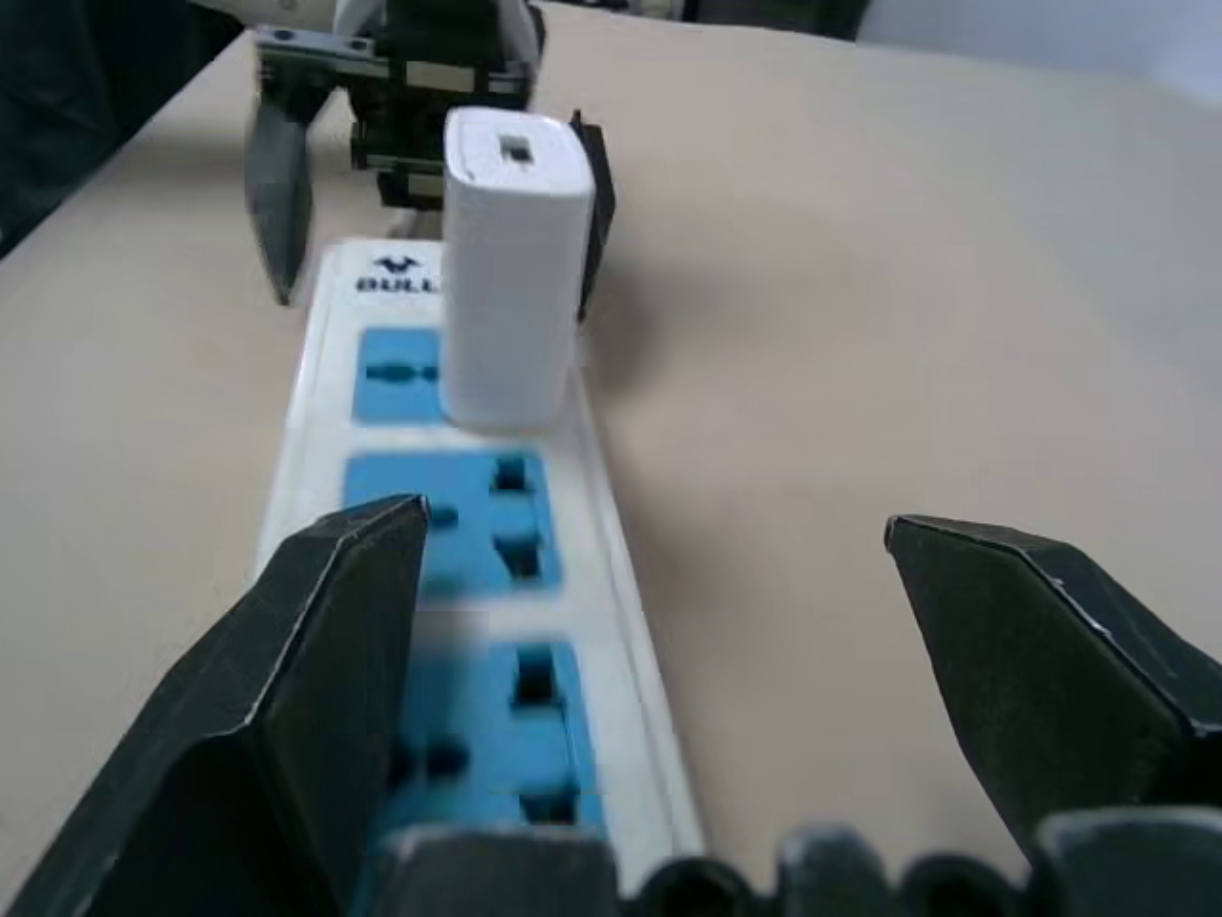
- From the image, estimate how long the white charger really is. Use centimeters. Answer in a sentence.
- It measures roughly 6.1 cm.
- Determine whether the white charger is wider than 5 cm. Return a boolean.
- false
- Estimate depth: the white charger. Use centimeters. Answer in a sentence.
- It's roughly 12.7 cm from the lens.
